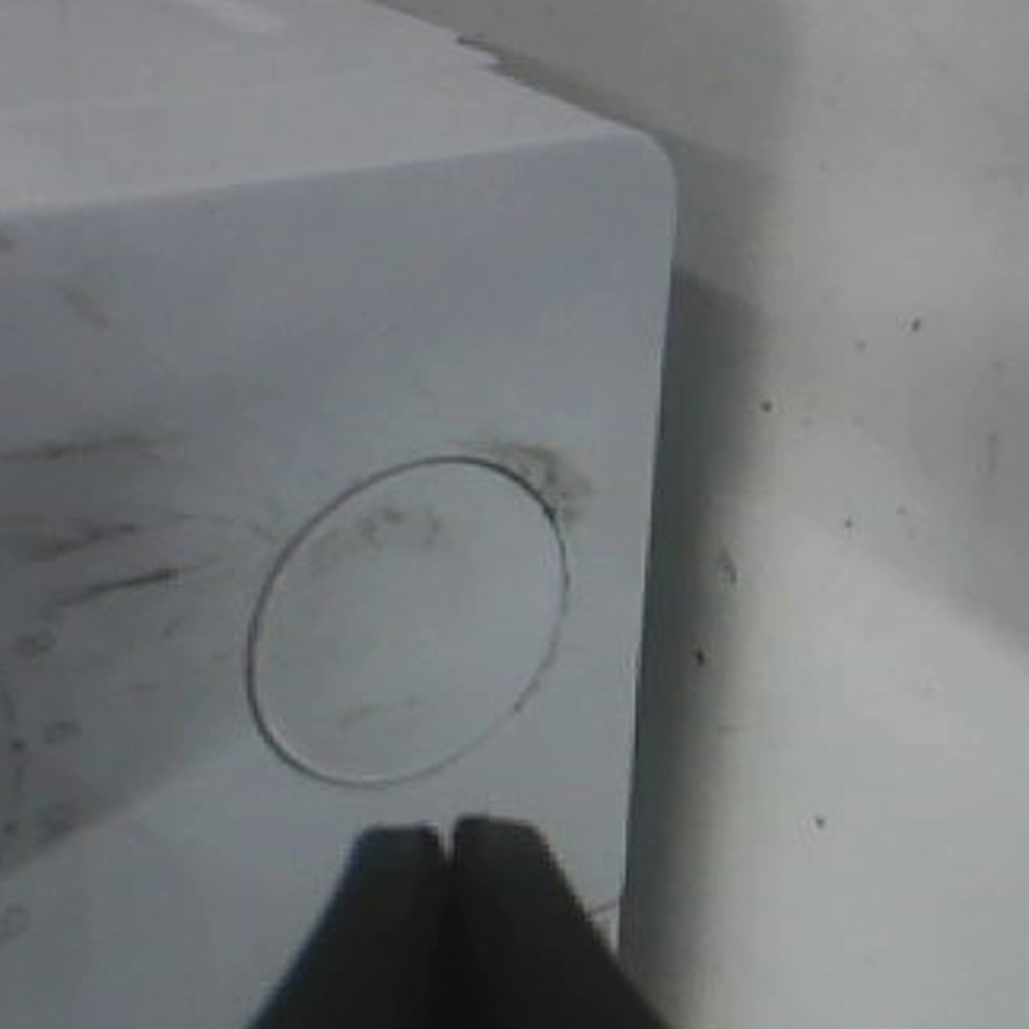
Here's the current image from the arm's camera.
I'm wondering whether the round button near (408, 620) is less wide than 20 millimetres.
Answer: no
